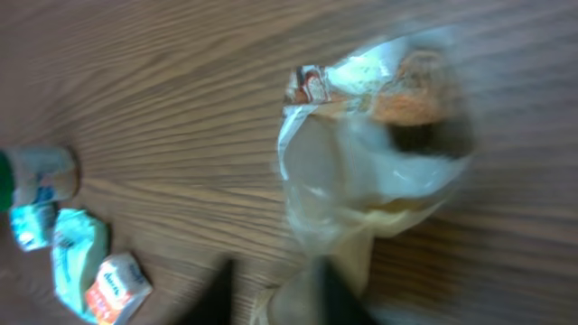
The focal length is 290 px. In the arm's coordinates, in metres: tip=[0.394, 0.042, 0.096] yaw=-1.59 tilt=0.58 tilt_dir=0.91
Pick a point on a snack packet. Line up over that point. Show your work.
Snack packet: at (121, 288)
Spot straight below the gripper: (362, 203)
Error right in the picture ≈ -0.221 m
Error up in the picture ≈ -0.106 m
Picture right, in the arm's axes = (cos(yaw), sin(yaw)) = (cos(-1.59), sin(-1.59)) = (-0.019, -1.000)
Picture up, in the arm's axes = (-sin(yaw), cos(yaw)) = (1.000, -0.019)
Move = error right · picture right + error up · picture up = -0.221 · (-0.019, -1.000) + (-0.106) · (1.000, -0.019) = (-0.102, 0.223) m
New position = tip + move = (0.394, 0.042) + (-0.102, 0.223) = (0.292, 0.265) m
Length of the move = √((-0.102)² + 0.223²) = 0.245 m
Already lined up (within 0.02 m)? 0.245 ≥ 0.02, so no
